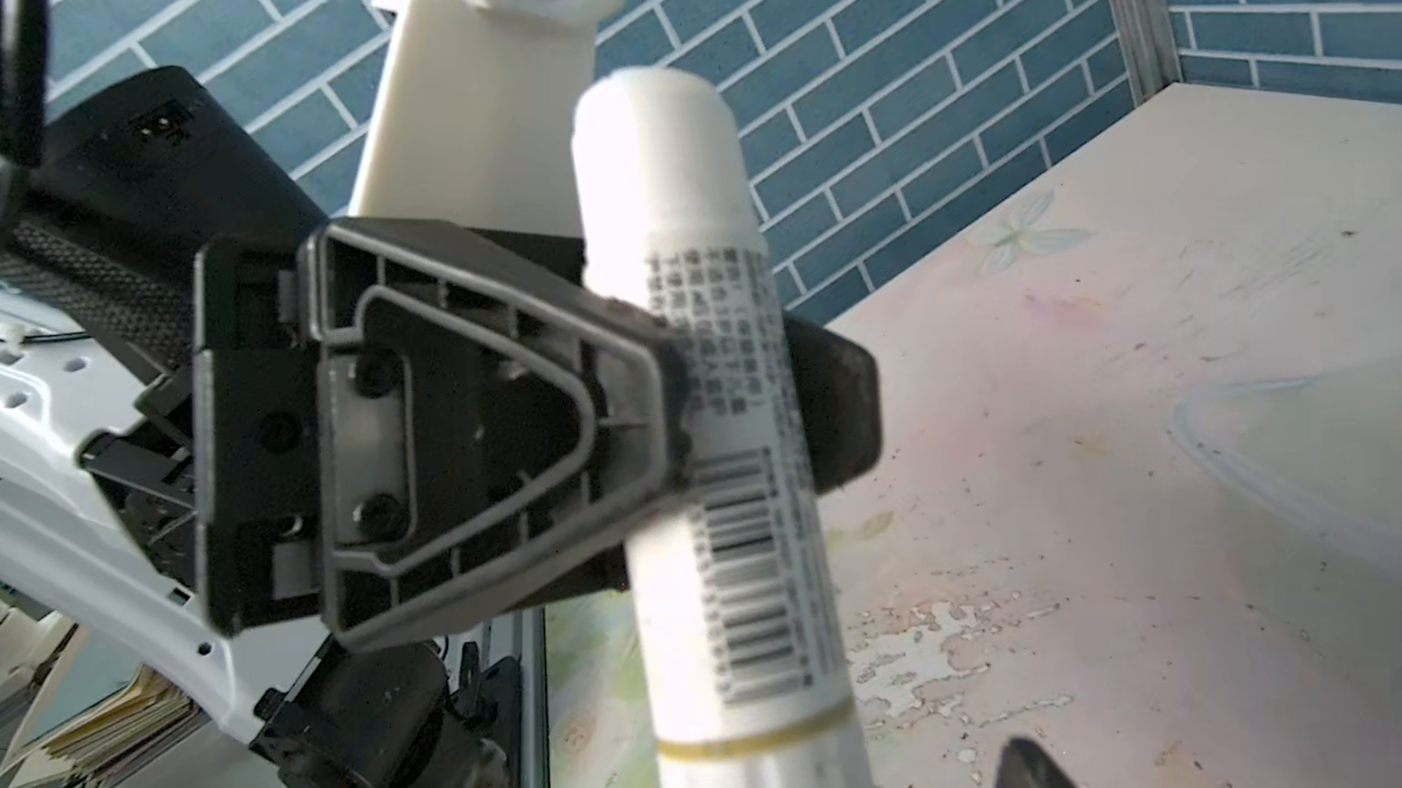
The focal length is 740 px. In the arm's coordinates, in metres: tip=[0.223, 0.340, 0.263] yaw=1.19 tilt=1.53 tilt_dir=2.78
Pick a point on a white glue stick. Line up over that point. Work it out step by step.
White glue stick: pixel (754, 637)
Where the gripper would land: (734, 783)
Gap right in the image ≈ 0.015 m
Gap up in the image ≈ -0.002 m
Image right, in the arm's axes = (cos(yaw), sin(yaw)) = (cos(1.19), sin(1.19)) = (0.372, 0.928)
Image up, in the arm's axes = (-sin(yaw), cos(yaw)) = (-0.928, 0.372)
Move = gap right * image right + gap up * image up = 0.015 * (0.372, 0.928) + (-0.002) * (-0.928, 0.372) = (0.007, 0.013) m
Target = tip + move = (0.223, 0.340) + (0.007, 0.013) = (0.230, 0.353) m
Distance to move = sqrt(0.007^2 + 0.013^2) = 0.015 m
Already lined up (within 0.02 m)? 0.015 < 0.02, so yes
